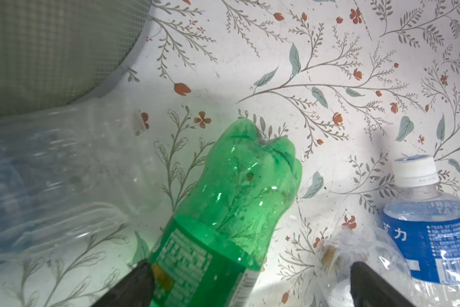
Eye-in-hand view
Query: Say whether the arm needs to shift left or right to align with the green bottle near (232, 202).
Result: left
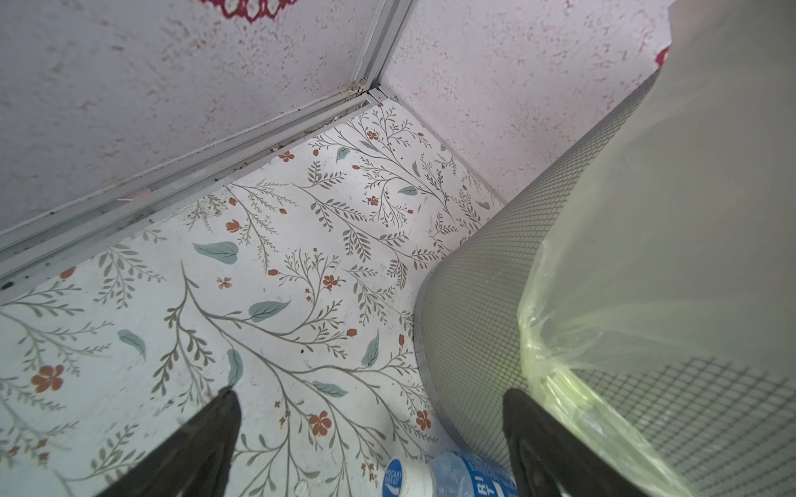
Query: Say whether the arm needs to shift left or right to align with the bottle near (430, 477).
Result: right
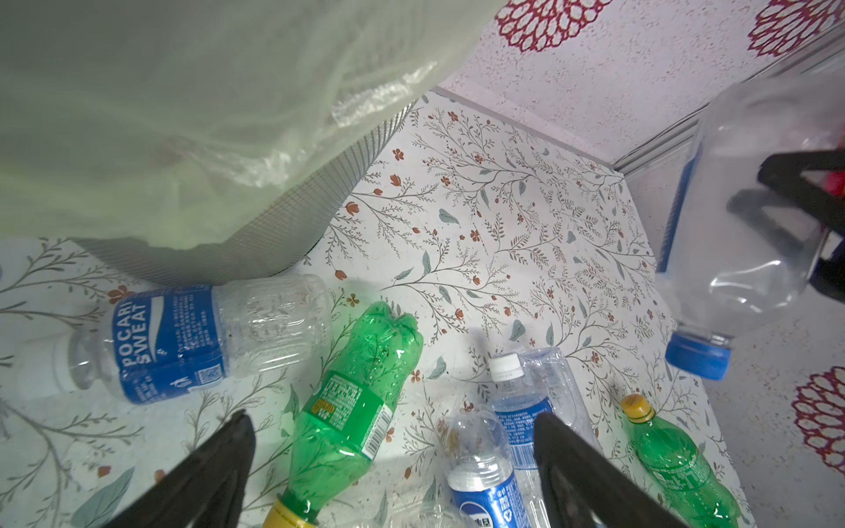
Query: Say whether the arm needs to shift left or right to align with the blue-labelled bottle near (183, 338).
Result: left
